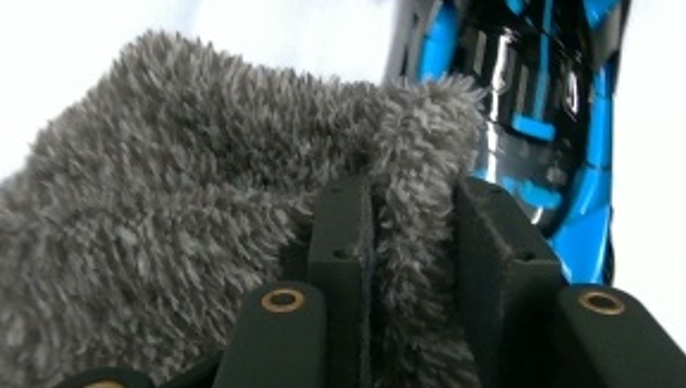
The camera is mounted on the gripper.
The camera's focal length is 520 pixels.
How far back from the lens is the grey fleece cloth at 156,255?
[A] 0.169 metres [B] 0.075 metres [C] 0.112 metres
[C]
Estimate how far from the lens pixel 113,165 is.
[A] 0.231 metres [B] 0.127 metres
[B]
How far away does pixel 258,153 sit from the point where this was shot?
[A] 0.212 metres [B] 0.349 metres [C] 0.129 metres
[C]
